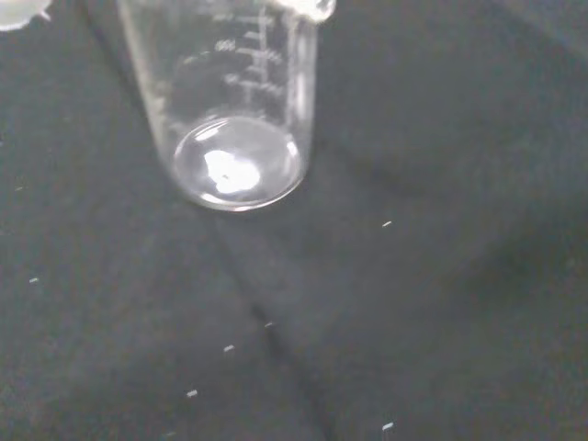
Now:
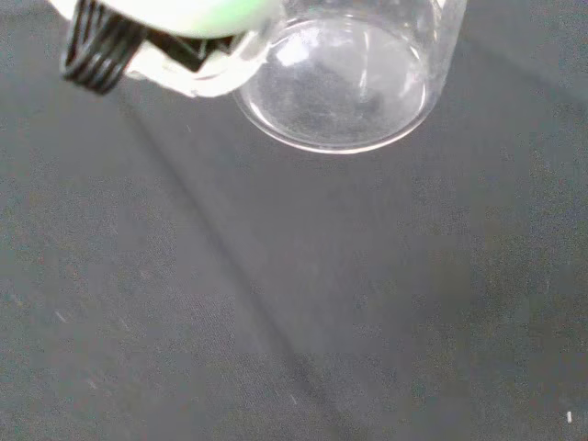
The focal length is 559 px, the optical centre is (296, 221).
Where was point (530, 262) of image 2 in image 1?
[398, 115]
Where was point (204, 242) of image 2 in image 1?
[129, 92]
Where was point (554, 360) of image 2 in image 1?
[394, 185]
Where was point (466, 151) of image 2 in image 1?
[370, 26]
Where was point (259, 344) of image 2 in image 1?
[163, 167]
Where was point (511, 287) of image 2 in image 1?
[376, 133]
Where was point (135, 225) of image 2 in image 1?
[73, 78]
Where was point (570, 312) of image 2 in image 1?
[418, 153]
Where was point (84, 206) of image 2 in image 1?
[33, 62]
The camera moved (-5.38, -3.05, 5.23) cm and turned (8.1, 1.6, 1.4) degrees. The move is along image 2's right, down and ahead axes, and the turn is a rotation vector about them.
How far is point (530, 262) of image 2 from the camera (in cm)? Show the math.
In image 1: (398, 115)
Lens distortion: small
With the camera's turn undone = (398, 115) rotated by (-8.1, -1.6, -1.4) degrees = (379, 193)
Disparity in x = 379 - 530 = -151 px
Pixels from centre = 379 - 296 = 83 px
Depth = (focal length · move right - pixels from centre · move ahead) / disparity = (559 · (-5.38) - 83 · 5.23) / (-151) = (-3007.42 - 434.09) / (-151) = -3441.51 / (-151) = 22.8 cm
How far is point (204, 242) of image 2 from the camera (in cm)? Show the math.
In image 1: (129, 92)
Lens distortion: small
With the camera's turn undone = (129, 92) rotated by (-8.1, -1.6, -1.4) degrees = (114, 177)
Disparity in x = 114 - 204 = -90 px
Pixels from centre = 114 - 296 = -182 px
Depth = (focal length · move right - pixels from centre · move ahead) / disparity = (559 · (-5.38) - (-182) · 5.23) / (-90) = (-3007.42 - (-951.86)) / (-90) = -2055.56 / (-90) = 22.8 cm
